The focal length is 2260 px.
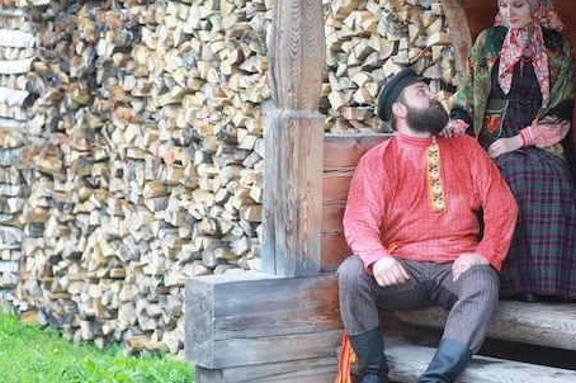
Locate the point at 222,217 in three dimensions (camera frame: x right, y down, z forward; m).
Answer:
(-0.33, 0.13, 11.57)

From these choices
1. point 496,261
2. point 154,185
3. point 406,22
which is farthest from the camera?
point 154,185

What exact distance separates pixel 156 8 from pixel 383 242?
3919 millimetres

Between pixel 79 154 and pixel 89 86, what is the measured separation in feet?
1.29

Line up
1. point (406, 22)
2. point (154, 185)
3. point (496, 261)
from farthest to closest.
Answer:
1. point (154, 185)
2. point (406, 22)
3. point (496, 261)

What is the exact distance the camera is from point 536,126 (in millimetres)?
8987

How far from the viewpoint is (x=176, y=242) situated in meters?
12.1

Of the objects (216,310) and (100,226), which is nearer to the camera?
(216,310)

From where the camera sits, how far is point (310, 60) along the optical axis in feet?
27.7

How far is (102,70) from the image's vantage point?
503 inches

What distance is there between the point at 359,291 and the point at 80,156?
16.7ft

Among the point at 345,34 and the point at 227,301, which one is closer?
the point at 227,301

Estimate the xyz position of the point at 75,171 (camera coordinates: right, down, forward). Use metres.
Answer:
(-1.24, -0.11, 13.12)

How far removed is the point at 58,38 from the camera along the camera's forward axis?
13385 mm

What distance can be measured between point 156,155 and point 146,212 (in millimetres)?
360

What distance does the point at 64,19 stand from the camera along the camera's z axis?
13.3 m

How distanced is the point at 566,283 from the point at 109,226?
4665mm

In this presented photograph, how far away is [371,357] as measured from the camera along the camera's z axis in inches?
323

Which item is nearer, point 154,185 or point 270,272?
point 270,272

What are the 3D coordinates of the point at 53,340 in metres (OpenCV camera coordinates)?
(-1.38, 0.88, 13.31)

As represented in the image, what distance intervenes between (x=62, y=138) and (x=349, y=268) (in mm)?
5320

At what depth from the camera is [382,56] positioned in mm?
10231

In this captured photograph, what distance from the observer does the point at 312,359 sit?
868cm
